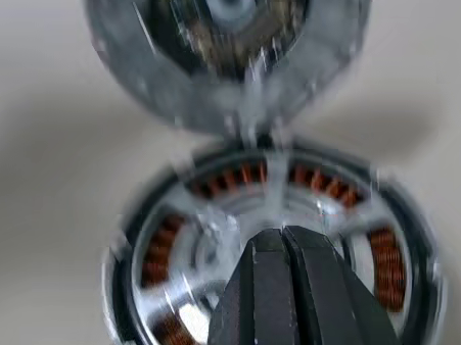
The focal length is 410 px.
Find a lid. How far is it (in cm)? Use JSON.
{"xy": [225, 42], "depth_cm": 13.9}
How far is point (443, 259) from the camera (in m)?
0.143
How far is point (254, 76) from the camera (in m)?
0.140
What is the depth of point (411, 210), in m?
0.121
